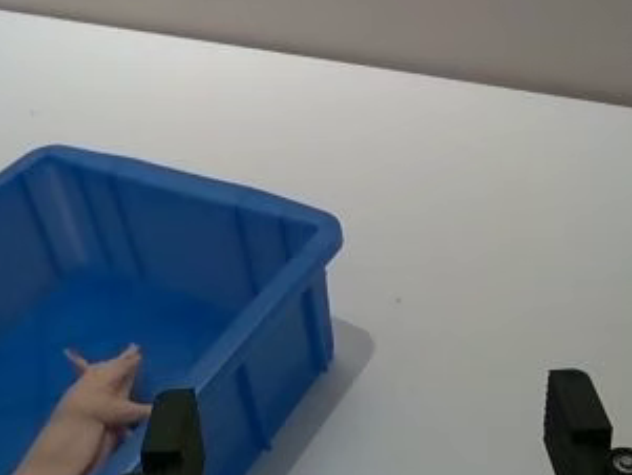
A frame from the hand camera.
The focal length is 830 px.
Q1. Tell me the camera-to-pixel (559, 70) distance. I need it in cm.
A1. The distance between the lens and pixel (559, 70) is 53.5 centimeters.

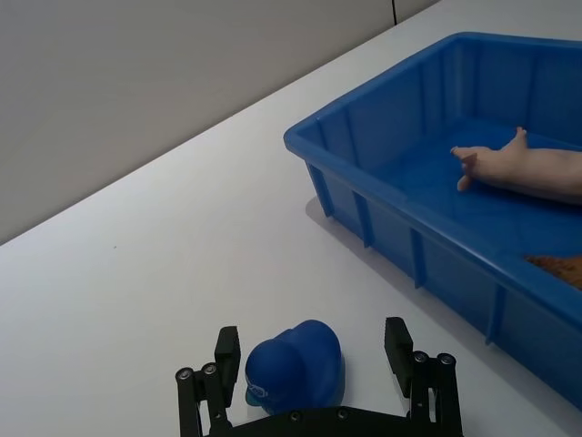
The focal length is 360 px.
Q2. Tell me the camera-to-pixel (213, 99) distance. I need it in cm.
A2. The distance between the lens and pixel (213, 99) is 46.3 centimeters.

